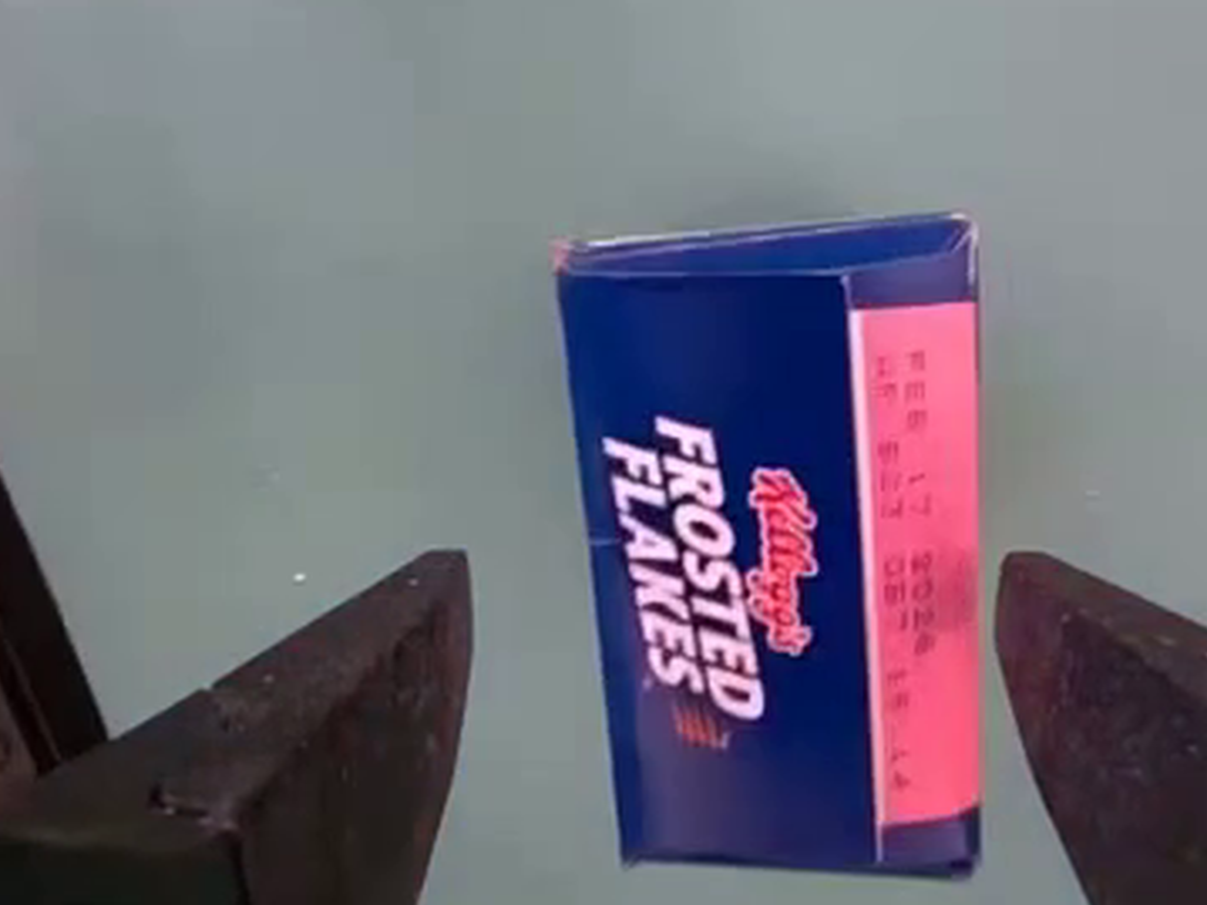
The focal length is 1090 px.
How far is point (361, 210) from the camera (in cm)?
22.7
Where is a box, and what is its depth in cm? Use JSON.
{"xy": [774, 344], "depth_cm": 10.6}
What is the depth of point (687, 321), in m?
0.107
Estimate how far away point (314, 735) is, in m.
0.068
